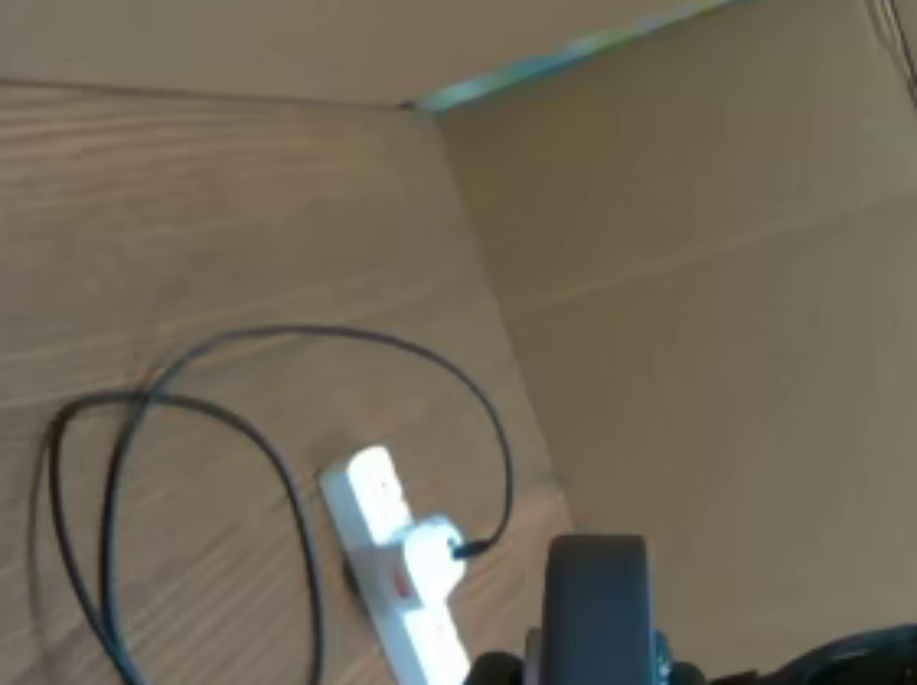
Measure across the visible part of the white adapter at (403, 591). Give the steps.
True span ≈ 6.5 cm
Edge pixels: (368, 606), (461, 568)
Span in the image = √((461 − 368)² + (606 − 568)²) = 100 px
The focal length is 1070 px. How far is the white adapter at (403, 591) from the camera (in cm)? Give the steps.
Distance = focal length × true span ÷ span in the image = 1070 × 6.5 ÷ 100 = 69.5 cm
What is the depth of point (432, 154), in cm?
102.4
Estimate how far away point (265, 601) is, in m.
0.602
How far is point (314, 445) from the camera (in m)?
0.696
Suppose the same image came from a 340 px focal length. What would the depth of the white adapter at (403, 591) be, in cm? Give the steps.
Distance = focal length × true span ÷ span in the image = 340 × 6.5 ÷ 100 = 22.1 cm
